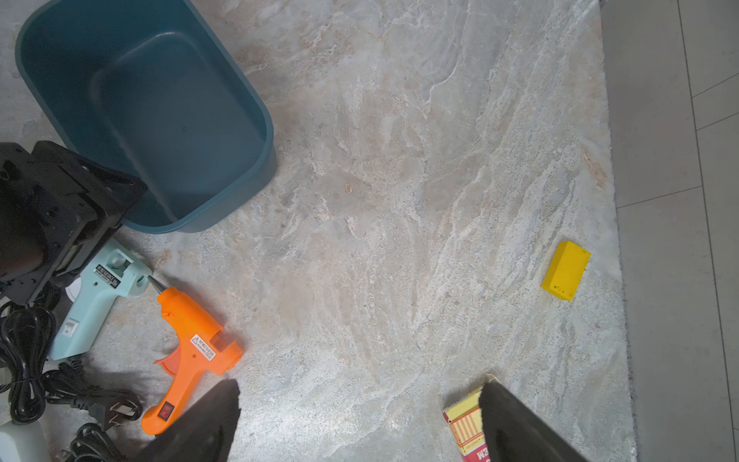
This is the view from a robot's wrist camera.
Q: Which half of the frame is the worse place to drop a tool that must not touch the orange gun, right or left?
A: left
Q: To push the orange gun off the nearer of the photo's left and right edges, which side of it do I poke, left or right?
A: right
